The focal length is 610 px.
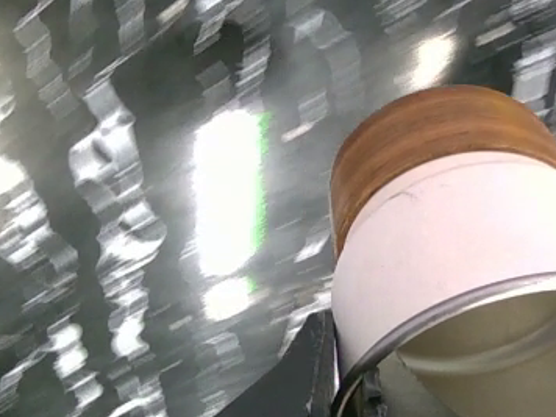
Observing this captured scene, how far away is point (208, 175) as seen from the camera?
35.1 centimetres

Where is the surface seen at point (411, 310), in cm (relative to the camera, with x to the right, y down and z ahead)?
(2.4, 1.8, 10.6)

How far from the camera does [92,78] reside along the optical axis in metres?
0.322

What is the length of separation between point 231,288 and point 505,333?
8.98 inches

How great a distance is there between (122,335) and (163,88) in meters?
0.145

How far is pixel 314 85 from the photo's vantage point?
35.0 centimetres

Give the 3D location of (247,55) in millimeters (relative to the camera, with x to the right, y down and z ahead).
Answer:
(-15, -81, 336)

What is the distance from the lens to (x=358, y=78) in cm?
35.5

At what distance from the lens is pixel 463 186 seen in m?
0.123

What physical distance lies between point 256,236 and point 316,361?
26.2 cm

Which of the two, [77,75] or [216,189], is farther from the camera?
[216,189]

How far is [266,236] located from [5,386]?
17.0 cm

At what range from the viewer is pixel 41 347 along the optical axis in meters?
0.357

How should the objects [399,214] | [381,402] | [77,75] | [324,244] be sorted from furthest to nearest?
[324,244] → [77,75] → [399,214] → [381,402]

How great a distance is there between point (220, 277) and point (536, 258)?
28.3 centimetres

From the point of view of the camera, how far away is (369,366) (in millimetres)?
109

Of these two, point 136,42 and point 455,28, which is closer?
point 136,42

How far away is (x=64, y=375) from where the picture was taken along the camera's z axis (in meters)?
0.365

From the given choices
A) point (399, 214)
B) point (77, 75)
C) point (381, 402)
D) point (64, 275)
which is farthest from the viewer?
point (64, 275)

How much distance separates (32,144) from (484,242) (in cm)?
27.2

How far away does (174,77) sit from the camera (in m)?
0.331

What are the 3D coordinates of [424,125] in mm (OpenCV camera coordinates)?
(36, -20, 148)

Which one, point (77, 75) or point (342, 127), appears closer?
point (77, 75)
